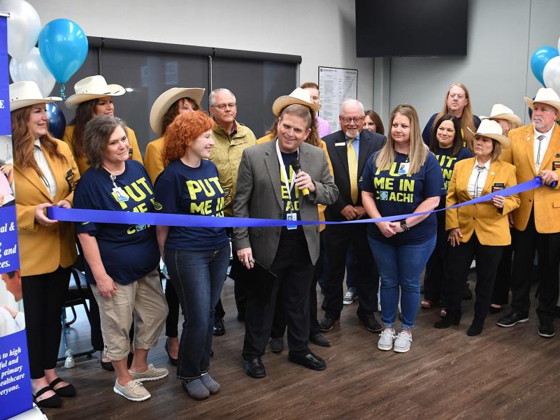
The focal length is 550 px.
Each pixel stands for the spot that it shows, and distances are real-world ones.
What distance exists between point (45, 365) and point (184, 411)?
840mm

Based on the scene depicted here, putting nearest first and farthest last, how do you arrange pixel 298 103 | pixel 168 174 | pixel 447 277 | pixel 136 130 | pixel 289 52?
pixel 168 174 → pixel 298 103 → pixel 447 277 → pixel 136 130 → pixel 289 52

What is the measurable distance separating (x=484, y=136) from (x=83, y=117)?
8.75ft

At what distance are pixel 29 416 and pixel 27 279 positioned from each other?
742mm

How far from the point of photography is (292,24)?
6.78 m

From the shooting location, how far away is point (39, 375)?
2980 millimetres

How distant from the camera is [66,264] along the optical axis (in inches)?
116

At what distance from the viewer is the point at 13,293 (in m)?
2.35

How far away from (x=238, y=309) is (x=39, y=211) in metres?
2.01

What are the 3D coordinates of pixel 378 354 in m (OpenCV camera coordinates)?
(0.65, 0.96, 3.65)

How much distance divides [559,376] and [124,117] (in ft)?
14.3

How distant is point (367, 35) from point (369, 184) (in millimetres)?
4128

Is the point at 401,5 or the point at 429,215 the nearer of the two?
the point at 429,215

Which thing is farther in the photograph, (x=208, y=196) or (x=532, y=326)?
(x=532, y=326)

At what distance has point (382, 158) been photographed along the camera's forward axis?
358cm

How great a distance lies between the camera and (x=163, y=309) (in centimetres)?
309

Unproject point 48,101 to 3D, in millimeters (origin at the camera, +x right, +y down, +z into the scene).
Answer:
(-1223, -573, 2873)

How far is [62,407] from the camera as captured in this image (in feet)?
9.75

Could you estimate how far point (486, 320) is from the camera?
433 cm

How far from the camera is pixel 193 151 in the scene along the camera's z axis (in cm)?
285

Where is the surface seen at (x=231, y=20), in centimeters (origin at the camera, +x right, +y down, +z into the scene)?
(-55, -213, 617)

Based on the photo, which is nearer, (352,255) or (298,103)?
(298,103)

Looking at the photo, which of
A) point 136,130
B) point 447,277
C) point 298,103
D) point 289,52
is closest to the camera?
point 298,103
